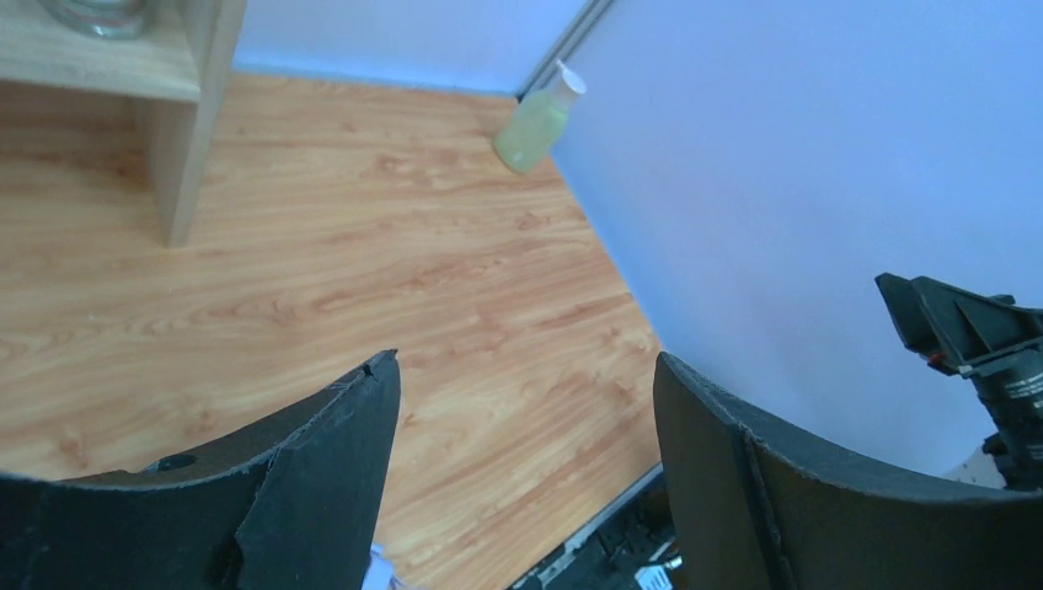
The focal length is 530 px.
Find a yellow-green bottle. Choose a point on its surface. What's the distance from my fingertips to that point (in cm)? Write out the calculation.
Where the fingertips would meet: at (526, 362), depth: about 14.9 cm
Yellow-green bottle: at (534, 129), depth: about 86.6 cm
Ahead = object depth - fingertip depth = 86.6 - 14.9 = 71.7 cm
Right of the fingertips: about 0.6 cm
Down from the fingertips: about -29.5 cm
Distance = sqrt(ahead^2 + right^2 + down^2) = sqrt(71.7^2 + 0.6^2 + (-29.5)^2) = 77.5 cm
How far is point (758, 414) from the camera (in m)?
0.101
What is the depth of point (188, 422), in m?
0.461
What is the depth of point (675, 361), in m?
0.135
